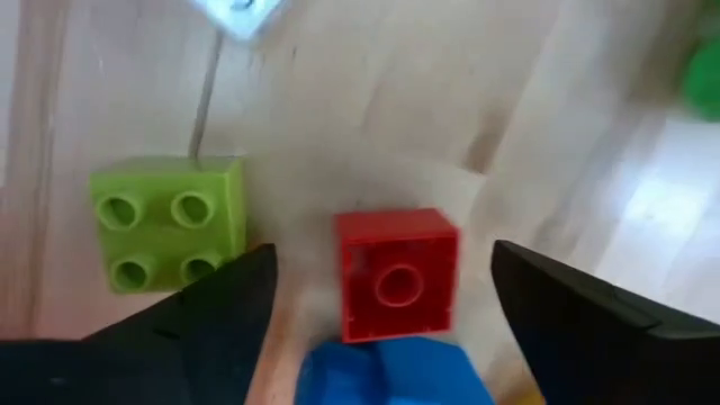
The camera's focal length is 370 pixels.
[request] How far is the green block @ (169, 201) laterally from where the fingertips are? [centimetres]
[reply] left by 5.6
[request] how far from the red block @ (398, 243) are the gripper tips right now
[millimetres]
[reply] 13
